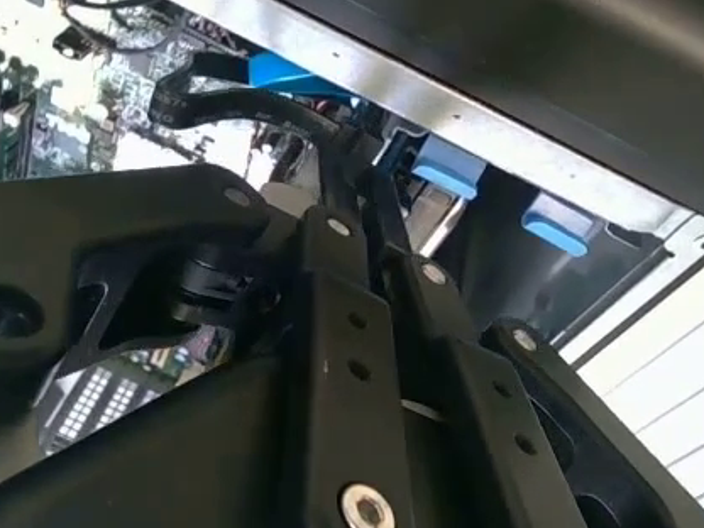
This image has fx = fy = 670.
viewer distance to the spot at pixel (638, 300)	16.8 cm.
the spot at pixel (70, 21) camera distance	30.9 cm.
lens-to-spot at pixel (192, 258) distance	10.3 cm.
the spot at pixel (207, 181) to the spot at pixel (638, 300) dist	11.3 cm.
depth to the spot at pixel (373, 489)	6.8 cm.
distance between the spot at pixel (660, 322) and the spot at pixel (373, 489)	37.8 cm.
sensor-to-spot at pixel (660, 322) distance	40.2 cm.
